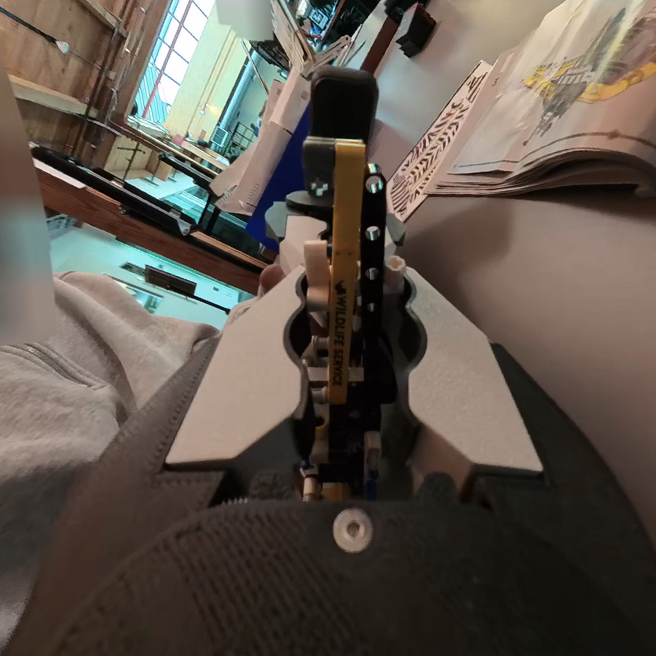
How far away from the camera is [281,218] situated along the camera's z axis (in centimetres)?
20.9

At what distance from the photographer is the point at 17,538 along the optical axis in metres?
0.222

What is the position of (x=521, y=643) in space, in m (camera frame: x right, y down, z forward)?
(0.023, 0.037, 0.042)

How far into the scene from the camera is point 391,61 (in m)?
0.570

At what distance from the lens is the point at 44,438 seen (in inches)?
9.89

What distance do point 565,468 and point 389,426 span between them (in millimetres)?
149

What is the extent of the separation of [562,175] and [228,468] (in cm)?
17.0

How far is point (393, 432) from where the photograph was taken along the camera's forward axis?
201 millimetres

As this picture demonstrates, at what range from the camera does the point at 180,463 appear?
6.8 cm

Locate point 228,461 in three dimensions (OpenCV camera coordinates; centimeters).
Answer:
(-1.8, 2.4, 6.7)

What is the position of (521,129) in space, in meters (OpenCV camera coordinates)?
(0.115, -0.119, 0.179)

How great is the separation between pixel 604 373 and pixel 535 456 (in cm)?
7.8

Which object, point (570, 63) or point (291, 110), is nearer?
point (570, 63)

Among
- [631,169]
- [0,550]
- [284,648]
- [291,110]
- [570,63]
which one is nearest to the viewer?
[284,648]

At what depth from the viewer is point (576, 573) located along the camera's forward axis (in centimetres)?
4.6

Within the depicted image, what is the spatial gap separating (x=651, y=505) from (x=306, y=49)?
131.8 cm

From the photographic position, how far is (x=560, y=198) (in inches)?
5.98

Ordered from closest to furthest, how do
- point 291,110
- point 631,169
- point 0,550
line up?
point 631,169, point 0,550, point 291,110

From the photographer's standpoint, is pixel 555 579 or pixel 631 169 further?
pixel 631 169

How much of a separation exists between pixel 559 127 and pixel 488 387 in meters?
0.133

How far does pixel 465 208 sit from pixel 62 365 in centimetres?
35.1

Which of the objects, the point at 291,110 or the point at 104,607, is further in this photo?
the point at 291,110

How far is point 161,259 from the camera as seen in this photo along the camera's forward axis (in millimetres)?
4596
